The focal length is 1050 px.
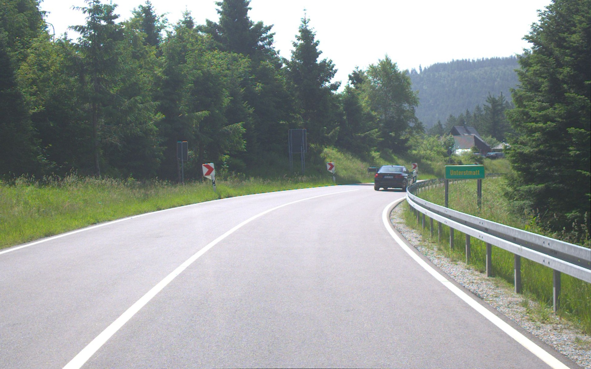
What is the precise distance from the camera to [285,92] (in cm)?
7809

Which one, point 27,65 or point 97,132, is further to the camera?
point 97,132

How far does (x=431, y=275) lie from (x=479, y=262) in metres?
2.05

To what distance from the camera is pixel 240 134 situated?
61925 millimetres

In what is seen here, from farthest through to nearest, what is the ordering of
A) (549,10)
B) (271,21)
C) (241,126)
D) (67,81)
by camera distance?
(271,21)
(241,126)
(67,81)
(549,10)

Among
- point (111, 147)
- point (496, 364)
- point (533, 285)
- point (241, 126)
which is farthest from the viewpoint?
point (241, 126)

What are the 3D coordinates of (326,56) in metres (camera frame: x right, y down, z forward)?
(2.45, -9.29, 79.07)

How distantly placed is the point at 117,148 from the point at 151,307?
43014 millimetres

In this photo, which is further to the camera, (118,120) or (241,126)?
(241,126)

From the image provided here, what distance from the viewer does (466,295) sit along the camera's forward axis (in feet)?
40.8

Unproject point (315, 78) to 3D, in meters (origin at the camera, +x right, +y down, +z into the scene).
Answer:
(1.61, -7.47, 77.49)

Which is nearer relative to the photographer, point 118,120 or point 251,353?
point 251,353

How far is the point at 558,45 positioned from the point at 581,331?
3208 cm

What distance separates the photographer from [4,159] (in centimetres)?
3840

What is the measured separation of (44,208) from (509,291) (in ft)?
49.1

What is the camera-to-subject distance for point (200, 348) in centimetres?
862

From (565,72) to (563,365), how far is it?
102ft

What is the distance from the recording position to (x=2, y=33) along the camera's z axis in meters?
39.2

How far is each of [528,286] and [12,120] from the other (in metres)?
29.3

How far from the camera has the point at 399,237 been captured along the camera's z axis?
22.2 metres

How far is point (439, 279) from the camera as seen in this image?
14.0 metres

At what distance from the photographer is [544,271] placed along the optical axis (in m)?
13.0

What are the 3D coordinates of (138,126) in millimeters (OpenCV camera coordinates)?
(-6969, -2417, 47367)
